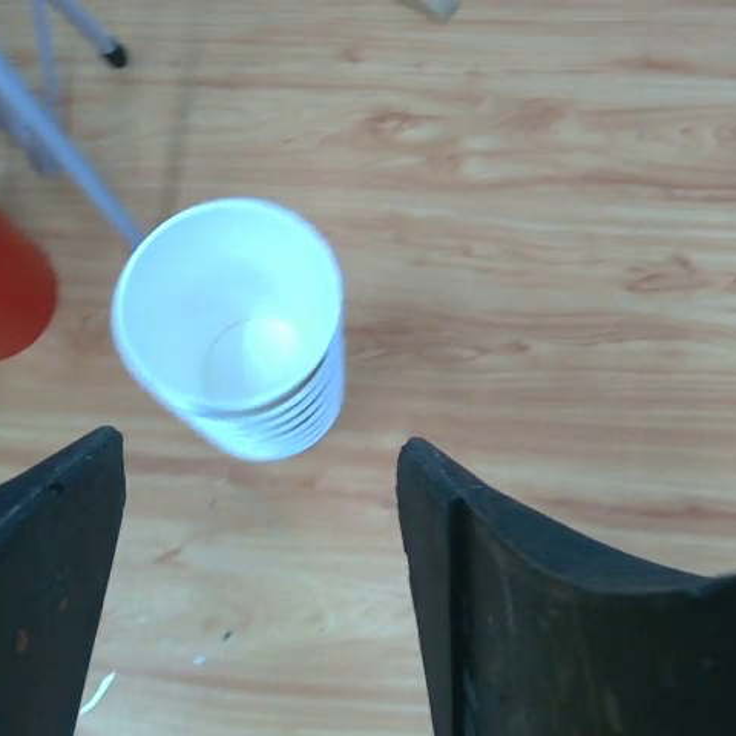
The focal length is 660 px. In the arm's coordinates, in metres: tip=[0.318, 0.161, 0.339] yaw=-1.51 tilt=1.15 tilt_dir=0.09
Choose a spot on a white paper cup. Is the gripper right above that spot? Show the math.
White paper cup: pixel (230, 292)
Spot straight below the gripper: (307, 515)
Error right in the image ~ -0.032 m
Error up in the image ~ 0.100 m
Image right, in the arm's axes = (cos(yaw), sin(yaw)) = (cos(-1.51), sin(-1.51)) = (0.061, -0.998)
Image up, in the arm's axes = (-sin(yaw), cos(yaw)) = (0.998, 0.061)
Move = error right * image right + error up * image up = -0.032 * (0.061, -0.998) + 0.100 * (0.998, 0.061) = (0.098, 0.038) m
Goal = tip + move = (0.318, 0.161) + (0.098, 0.038) = (0.416, 0.199) m
Length of the move = sqrt(0.098**2 + 0.038**2) = 0.105 m
Lined up (within 0.02 m)? 0.105 >= 0.02, so no
